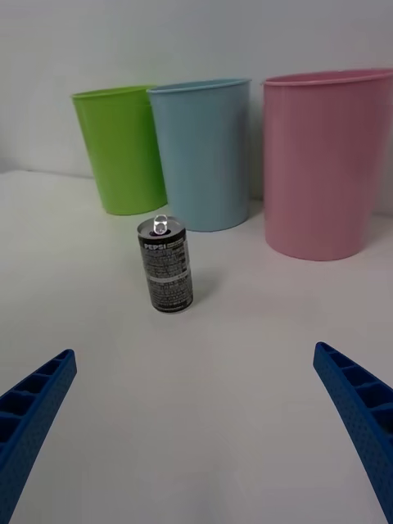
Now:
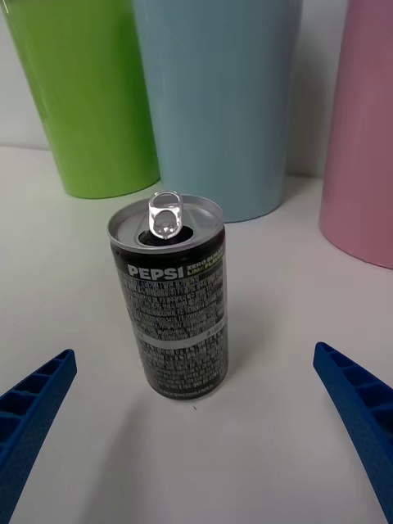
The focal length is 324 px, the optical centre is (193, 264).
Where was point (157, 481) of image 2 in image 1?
[154, 339]
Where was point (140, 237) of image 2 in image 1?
[149, 233]
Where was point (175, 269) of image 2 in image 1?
[162, 245]
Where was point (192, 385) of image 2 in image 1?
[172, 303]
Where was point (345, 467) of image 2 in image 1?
[236, 335]
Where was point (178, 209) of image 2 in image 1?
[165, 222]
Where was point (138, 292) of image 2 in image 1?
[148, 255]
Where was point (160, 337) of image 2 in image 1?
[157, 276]
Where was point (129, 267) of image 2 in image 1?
[145, 244]
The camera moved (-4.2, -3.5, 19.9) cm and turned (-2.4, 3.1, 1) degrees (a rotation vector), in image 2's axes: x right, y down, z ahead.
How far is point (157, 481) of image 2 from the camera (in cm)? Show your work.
Same point in image 1: (154, 339)
Lens distortion: small
With the camera's turn undone = (154, 339) rotated by (2.4, -3.1, -1) degrees = (138, 326)
Shift in y = 326 - 481 = -155 px
Pixels from centre = 326 - 264 = 62 px
Depth = (focal length × move down - pixels from centre × move ahead) / shift = (324 × (-3.5) - 62 × 19.9) / (-155) = (-1134 - 1233.8) / (-155) = -2367.8 / (-155) = 15.3 cm
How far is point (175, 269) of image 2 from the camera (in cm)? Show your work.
Same point in image 1: (162, 245)
Lens distortion: small
With the camera's turn undone = (162, 245) rotated by (2.4, -3.1, -1) degrees = (144, 232)
Shift in y = 232 - 269 = -37 px
Pixels from centre = 232 - 264 = -32 px
Depth = (focal length × move down - pixels from centre × move ahead) / shift = (324 × (-3.5) - (-32) × 19.9) / (-37) = (-1134 - (-636.8)) / (-37) = -497.2 / (-37) = 13.4 cm
